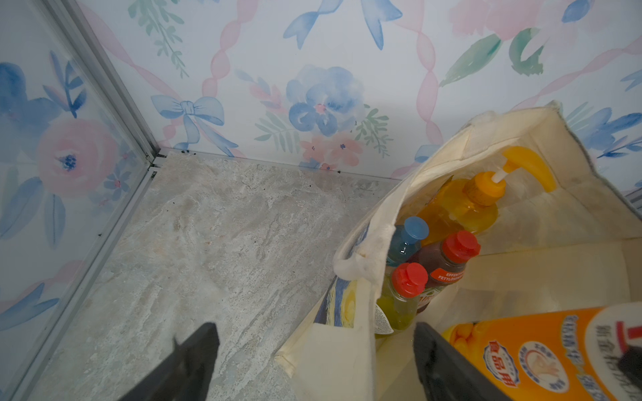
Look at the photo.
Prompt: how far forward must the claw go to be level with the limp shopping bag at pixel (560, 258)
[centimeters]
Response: 14.4 centimeters.

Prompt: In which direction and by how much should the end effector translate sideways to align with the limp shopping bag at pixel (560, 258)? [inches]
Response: 11.2 inches to the right.

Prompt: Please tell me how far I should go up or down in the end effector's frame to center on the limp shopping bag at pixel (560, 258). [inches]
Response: 3.2 inches down.

